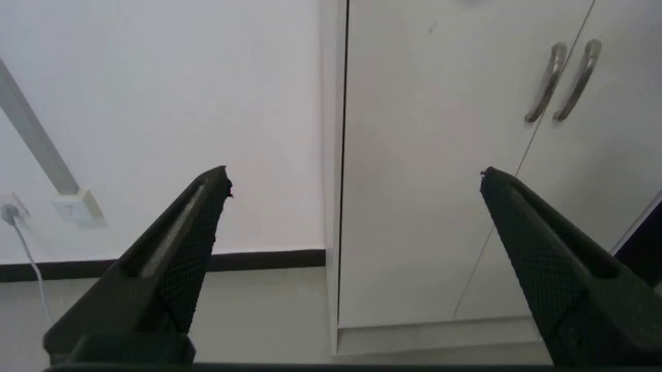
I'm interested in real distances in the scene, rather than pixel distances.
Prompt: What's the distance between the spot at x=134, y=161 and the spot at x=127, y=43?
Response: roughly 22.8cm

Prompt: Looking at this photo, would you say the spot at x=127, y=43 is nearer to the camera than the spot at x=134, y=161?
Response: yes

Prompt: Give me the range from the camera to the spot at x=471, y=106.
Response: roughly 36.6cm

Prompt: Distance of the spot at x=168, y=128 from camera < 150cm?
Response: yes

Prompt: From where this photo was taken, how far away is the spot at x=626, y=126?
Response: roughly 40.0cm

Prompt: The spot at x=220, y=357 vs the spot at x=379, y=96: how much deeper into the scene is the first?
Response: roughly 36.3cm

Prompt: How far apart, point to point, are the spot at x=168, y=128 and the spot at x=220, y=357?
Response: roughly 48.3cm

